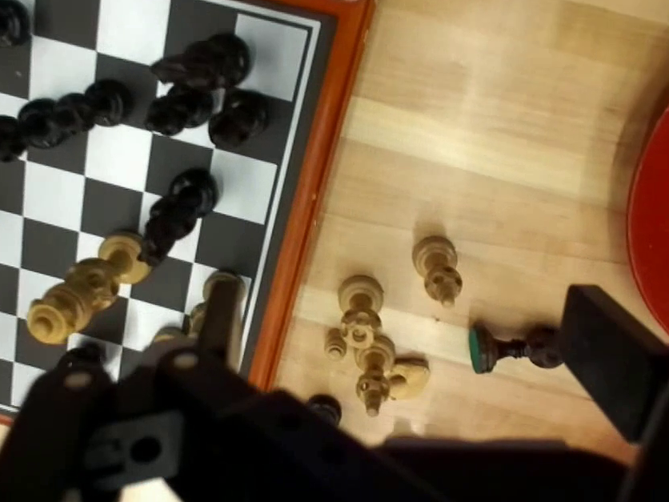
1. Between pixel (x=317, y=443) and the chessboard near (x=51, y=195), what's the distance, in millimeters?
343 mm
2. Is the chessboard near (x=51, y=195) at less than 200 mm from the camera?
No
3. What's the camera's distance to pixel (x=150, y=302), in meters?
0.392 m
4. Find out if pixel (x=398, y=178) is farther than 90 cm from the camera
No
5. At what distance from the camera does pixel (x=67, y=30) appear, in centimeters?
33.2 cm
